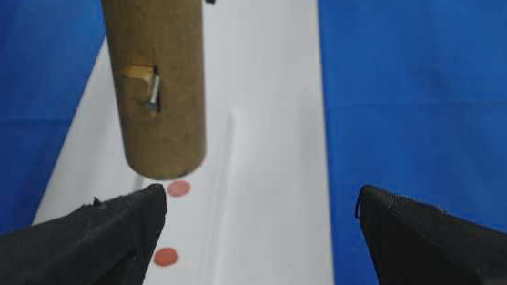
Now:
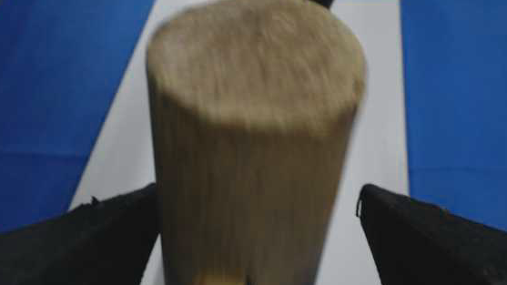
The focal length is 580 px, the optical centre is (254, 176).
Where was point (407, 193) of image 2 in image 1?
[323, 124]
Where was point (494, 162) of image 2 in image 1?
[390, 99]
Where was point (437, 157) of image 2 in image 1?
[346, 98]
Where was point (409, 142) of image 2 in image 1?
[324, 90]
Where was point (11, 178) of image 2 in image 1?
[7, 137]
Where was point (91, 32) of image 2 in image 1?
[64, 28]
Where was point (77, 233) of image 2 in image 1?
on the gripper
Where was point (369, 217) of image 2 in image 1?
on the gripper
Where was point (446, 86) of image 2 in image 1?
[353, 50]
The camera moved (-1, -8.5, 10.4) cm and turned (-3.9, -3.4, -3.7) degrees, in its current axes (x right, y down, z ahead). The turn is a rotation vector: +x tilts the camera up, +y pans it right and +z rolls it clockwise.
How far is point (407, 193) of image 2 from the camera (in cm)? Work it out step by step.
Match in image 1: (323, 124)
Lens distortion: small
With the camera's turn undone = (323, 124) rotated by (3.9, 3.4, 3.7) degrees = (363, 89)
Disparity in y = 89 − 193 = -104 px
Pixels from centre = 89 − 176 = -87 px
Depth = (focal length × move down − pixels from centre × move ahead) / disparity = (580 × (-8.5) − (-87) × 10.4) / (-104) = (-4930 − (-904.8)) / (-104) = -4025.2 / (-104) = 38.7 cm
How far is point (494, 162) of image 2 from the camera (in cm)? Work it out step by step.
Match in image 1: (390, 99)
Lens distortion: small
With the camera's turn undone = (390, 99) rotated by (3.9, 3.4, 3.7) degrees = (435, 67)
Disparity in y = 67 − 162 = -95 px
Pixels from centre = 67 − 176 = -109 px
Depth = (focal length × move down − pixels from centre × move ahead) / disparity = (580 × (-8.5) − (-109) × 10.4) / (-95) = (-4930 − (-1133.6)) / (-95) = -3796.4 / (-95) = 40.0 cm
